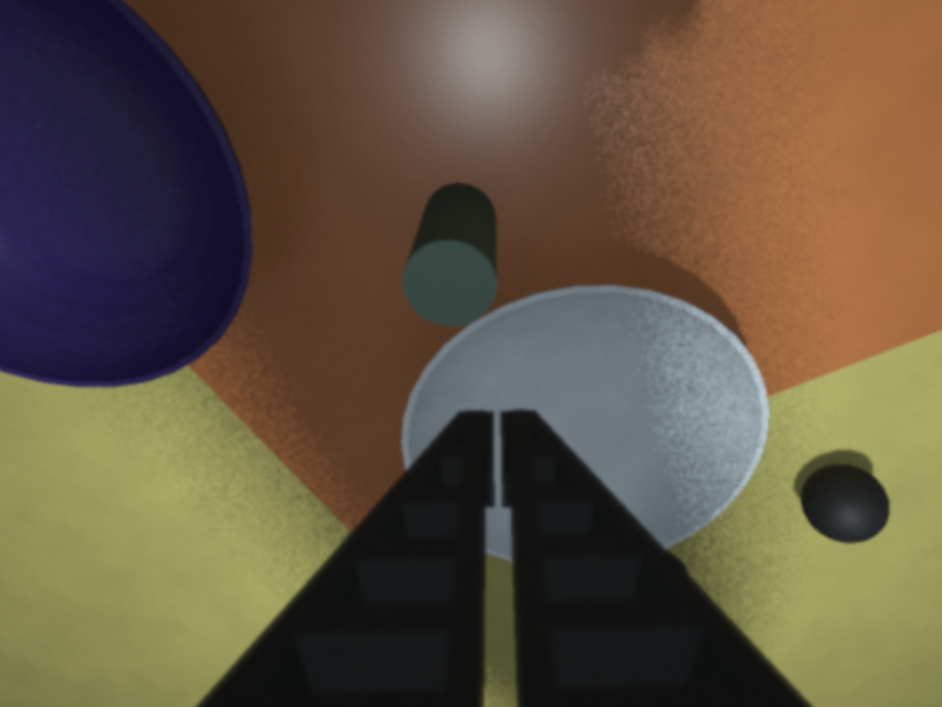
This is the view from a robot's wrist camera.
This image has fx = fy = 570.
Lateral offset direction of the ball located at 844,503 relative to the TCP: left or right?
Right
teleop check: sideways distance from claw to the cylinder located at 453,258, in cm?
1.4 cm left
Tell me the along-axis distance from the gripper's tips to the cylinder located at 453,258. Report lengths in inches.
About 3.9 in
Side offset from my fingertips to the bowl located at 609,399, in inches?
2.3 in right
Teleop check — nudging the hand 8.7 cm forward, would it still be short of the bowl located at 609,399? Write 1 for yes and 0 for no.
1
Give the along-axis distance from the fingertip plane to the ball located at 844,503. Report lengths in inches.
About 5.2 in
